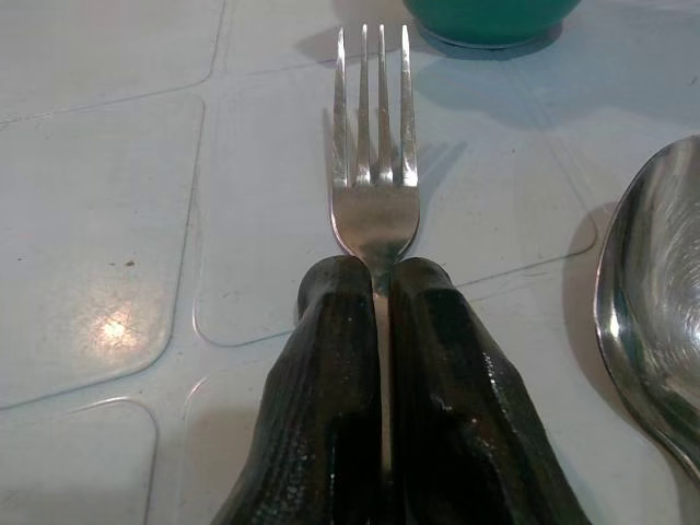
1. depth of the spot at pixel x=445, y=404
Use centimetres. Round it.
Close to 6 centimetres.
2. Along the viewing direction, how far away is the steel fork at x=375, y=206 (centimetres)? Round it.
I'd estimate 13 centimetres.
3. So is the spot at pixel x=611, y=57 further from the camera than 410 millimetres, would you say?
Nope
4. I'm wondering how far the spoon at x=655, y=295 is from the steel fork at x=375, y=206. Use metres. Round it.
Around 0.07 metres, point to point.
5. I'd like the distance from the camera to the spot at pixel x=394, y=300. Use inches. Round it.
Roughly 4 inches.
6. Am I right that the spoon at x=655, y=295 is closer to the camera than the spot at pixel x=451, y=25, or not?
Yep
